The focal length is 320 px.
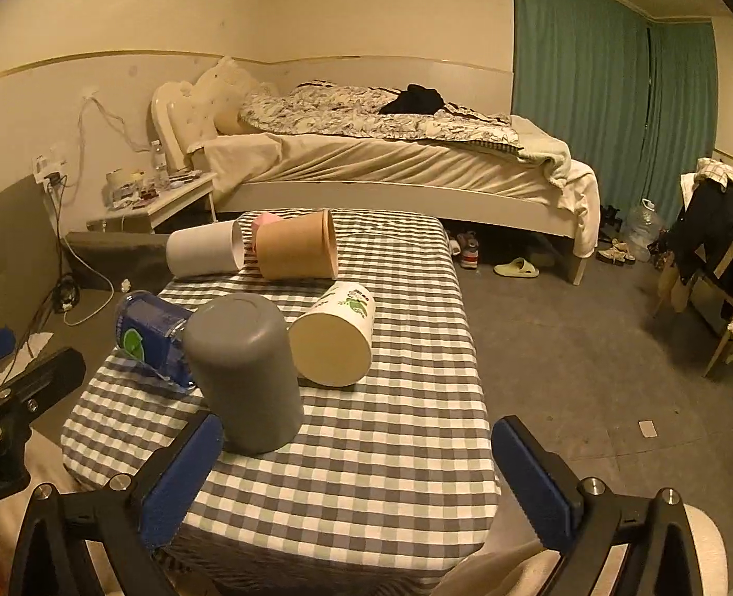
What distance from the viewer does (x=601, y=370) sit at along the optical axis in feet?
3.09

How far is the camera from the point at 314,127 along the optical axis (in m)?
1.35

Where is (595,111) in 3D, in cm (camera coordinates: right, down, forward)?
(216.5, -181.2, 209.0)

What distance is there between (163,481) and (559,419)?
3.321 ft

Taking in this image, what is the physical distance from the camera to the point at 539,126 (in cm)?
231.7

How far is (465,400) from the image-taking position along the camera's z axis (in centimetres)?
25.4

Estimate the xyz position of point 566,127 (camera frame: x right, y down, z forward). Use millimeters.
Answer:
(1842, -1616, 2263)

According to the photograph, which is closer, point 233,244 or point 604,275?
point 233,244

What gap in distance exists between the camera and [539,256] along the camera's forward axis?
5.005ft

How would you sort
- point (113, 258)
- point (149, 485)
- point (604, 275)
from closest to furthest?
point (149, 485)
point (113, 258)
point (604, 275)

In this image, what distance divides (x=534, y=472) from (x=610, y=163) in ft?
11.68

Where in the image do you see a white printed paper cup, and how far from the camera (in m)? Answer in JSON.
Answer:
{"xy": [334, 338], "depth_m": 0.243}

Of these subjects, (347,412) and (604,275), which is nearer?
(347,412)

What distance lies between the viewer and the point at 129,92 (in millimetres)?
926

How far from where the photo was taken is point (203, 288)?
387 millimetres

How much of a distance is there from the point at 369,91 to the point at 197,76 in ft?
3.46

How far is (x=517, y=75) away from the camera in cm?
209.6

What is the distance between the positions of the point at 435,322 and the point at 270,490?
0.23 m
